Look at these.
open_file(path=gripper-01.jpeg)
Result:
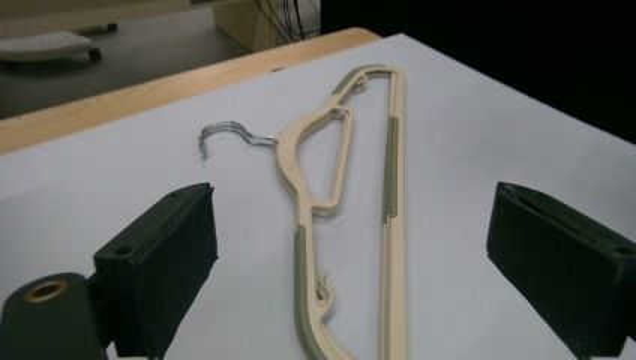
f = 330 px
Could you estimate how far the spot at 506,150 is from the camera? 14.8 inches
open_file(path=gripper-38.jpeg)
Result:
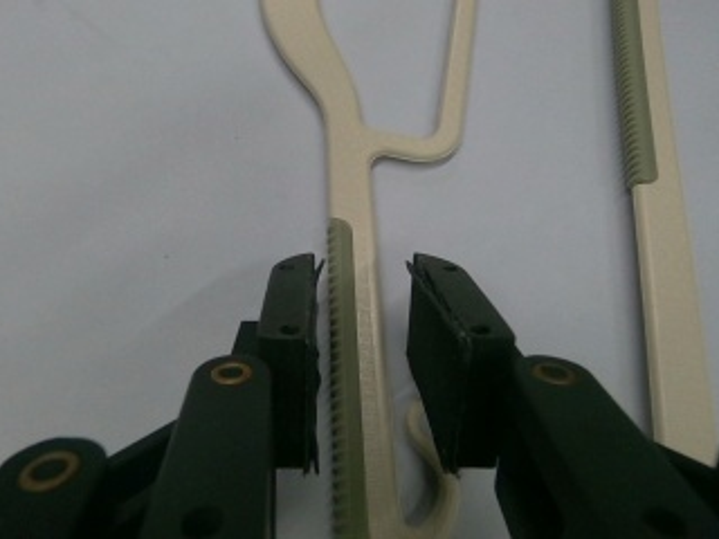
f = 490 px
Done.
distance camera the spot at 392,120 5.4 inches
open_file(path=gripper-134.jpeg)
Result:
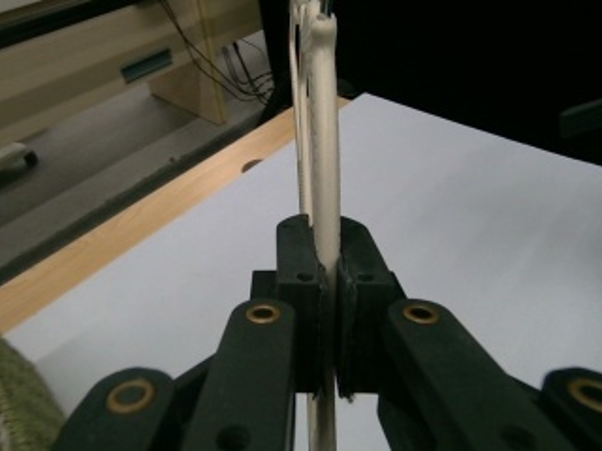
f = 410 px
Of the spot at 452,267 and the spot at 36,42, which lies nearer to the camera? The spot at 452,267
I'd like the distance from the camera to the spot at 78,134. 73.8 inches
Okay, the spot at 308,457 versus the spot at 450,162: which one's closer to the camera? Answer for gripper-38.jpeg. The spot at 308,457
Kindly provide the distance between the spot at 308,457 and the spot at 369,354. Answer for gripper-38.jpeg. 0.9 inches
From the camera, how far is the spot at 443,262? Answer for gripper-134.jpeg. 17.4 inches
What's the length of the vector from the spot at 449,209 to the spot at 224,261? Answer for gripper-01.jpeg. 8.1 inches
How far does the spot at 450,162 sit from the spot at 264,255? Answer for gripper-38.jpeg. 2.2 inches
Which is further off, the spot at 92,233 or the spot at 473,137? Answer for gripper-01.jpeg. The spot at 473,137
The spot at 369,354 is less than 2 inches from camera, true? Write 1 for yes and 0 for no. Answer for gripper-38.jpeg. 0
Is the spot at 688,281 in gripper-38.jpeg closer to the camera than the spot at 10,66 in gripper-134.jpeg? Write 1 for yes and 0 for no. 1
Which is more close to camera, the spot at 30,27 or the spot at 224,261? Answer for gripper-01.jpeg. The spot at 224,261
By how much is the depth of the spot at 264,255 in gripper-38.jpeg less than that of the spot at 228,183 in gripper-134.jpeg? 18.6 inches
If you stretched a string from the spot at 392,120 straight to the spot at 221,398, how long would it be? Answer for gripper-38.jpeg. 3.9 inches
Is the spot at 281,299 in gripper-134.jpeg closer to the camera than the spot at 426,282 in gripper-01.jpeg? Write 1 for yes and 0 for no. 1
